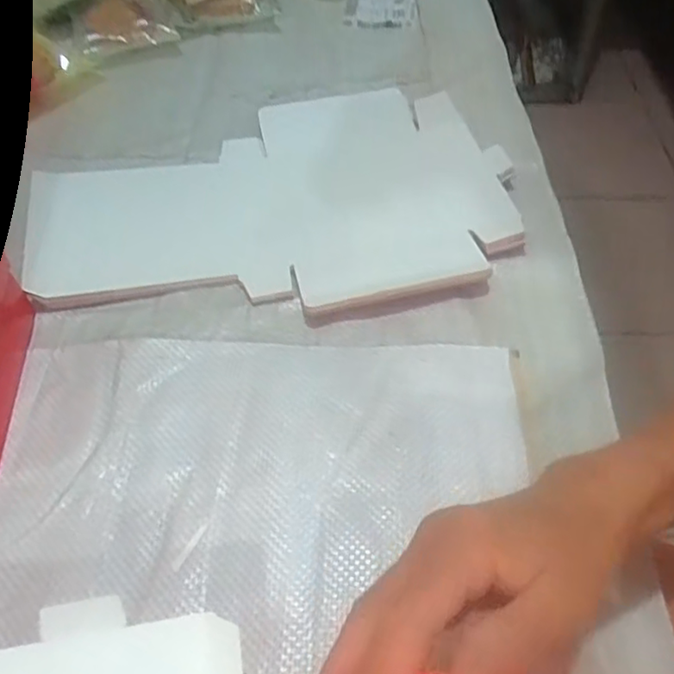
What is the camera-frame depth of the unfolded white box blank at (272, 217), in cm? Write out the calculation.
Edge pixels: (22, 274), (513, 201)
Real span across the view ≈ 36.9 cm
Span in pixels = √((513 - 22)² + (274 - 201)²) = 496 px
Focal length ≈ 650 px
Distance from the camera = focal length · real span / span in pixels = 650 · 36.9 / 496 = 48.4 cm
